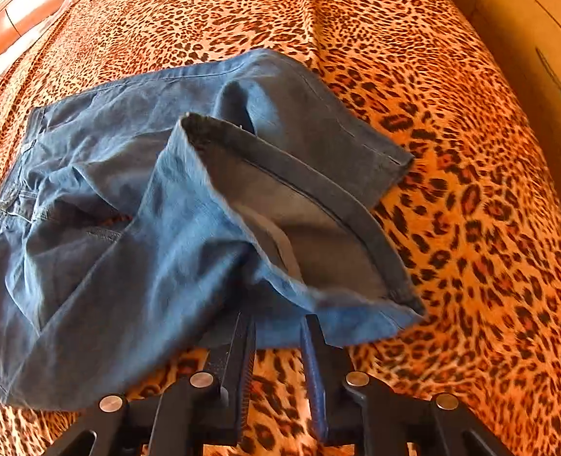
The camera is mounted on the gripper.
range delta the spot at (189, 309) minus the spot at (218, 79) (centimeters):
-9.8
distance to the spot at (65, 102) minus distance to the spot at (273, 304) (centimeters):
13.9
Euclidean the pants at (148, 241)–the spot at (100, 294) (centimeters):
5.7
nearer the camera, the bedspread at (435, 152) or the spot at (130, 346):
spot at (130, 346)
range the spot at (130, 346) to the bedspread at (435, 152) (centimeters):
28.8
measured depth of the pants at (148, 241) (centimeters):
20.1
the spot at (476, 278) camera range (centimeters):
18.6
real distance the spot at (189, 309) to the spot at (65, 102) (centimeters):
36.6
